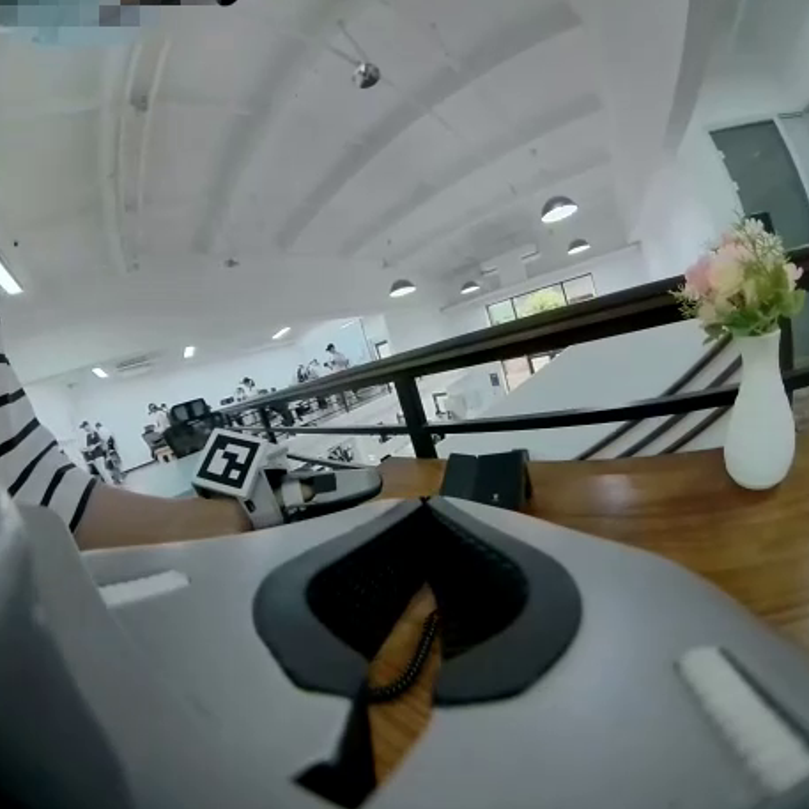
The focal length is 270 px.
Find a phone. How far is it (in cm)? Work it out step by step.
Pixel: (487, 478)
Edges: (443, 480), (530, 480)
Size in pixels = 530 - 443 = 87 px
Actual size ≈ 13.1 cm
Depth = focal length × actual size / size in pixels = 270 × 13.1 / 87 = 40.7 cm
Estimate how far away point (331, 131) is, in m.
2.594
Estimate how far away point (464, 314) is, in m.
6.691
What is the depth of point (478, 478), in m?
0.380
